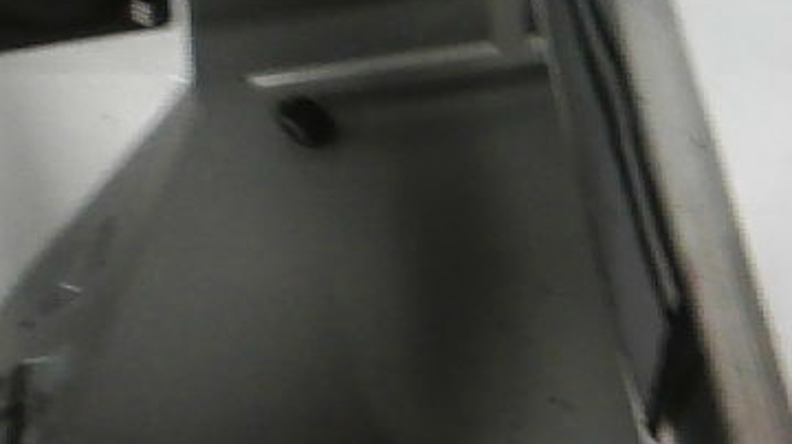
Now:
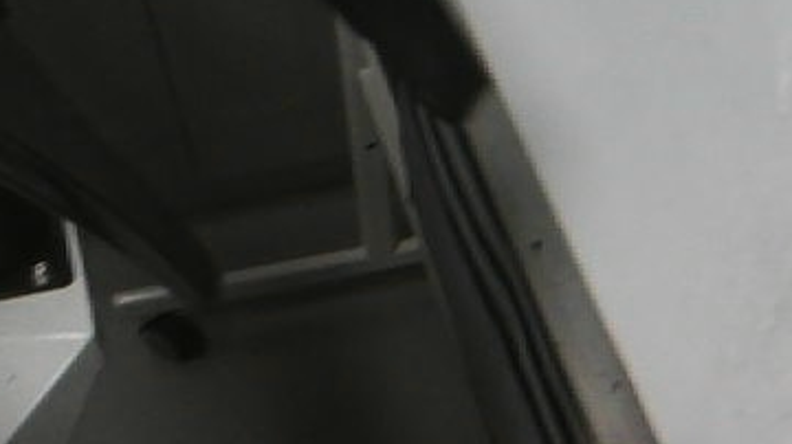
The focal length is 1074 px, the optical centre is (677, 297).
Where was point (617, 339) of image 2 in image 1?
[701, 94]
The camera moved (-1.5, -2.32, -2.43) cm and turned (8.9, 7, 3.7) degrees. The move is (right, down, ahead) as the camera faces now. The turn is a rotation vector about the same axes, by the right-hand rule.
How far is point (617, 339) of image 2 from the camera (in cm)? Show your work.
Same point in image 1: (701, 94)
Lens distortion: small
Without the rotation = (701, 94) rotated by (-8.9, -7, -3.7) degrees = (562, 266)
Parallax in y = 266 - 339 = -73 px
Pixels from centre = 266 - 297 = -31 px
Depth = (focal length * move down - pixels from centre * move ahead) / parallax = (1074 * (-2.32) - (-31) * (-2.43)) / (-73) = (-2491.68 - 75.33) / (-73) = -2567.01 / (-73) = 35.2 cm
